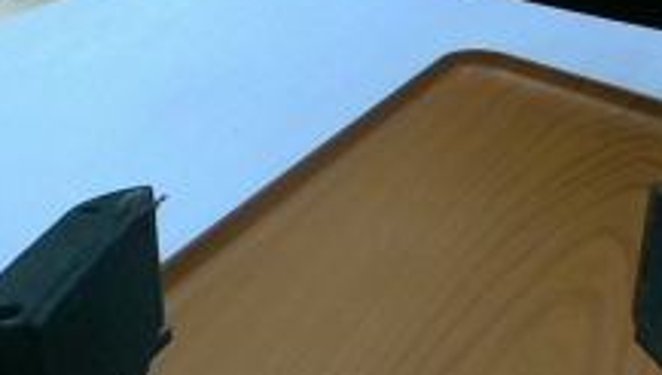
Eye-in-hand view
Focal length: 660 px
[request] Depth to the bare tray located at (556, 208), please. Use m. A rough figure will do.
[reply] About 0.32 meters.
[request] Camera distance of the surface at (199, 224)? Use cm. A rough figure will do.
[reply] 30 centimeters.
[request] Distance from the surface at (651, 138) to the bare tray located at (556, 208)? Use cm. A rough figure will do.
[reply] Just about 10 centimeters.
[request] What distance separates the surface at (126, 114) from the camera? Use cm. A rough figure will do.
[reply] Somewhere near 38 centimeters.
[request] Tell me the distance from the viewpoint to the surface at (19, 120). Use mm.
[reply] That's 371 millimeters.
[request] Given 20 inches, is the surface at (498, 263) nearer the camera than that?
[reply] Yep
